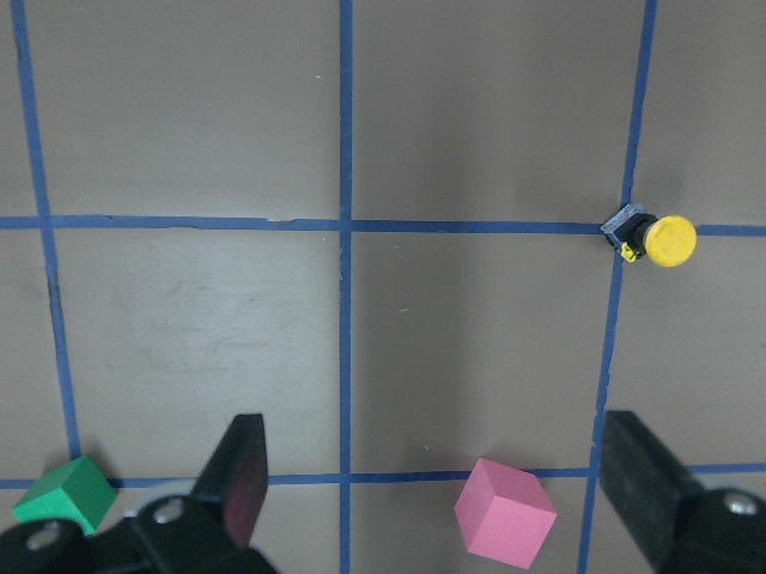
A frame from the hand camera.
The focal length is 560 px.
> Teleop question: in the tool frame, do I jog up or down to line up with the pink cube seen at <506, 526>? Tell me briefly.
Move down.
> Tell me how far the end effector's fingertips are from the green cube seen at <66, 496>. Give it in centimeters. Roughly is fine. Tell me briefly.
That's about 43cm.
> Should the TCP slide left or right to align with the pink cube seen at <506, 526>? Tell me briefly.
From what I can see, right.
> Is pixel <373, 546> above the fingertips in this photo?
No.
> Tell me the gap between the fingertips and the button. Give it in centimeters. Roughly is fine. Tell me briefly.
About 32cm from the button.
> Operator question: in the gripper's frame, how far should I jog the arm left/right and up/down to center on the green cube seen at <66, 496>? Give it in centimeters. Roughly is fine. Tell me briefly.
The gripper should go 29cm to the left and 20cm down.
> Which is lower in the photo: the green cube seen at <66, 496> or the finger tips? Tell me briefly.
The green cube seen at <66, 496> is lower in the photo.
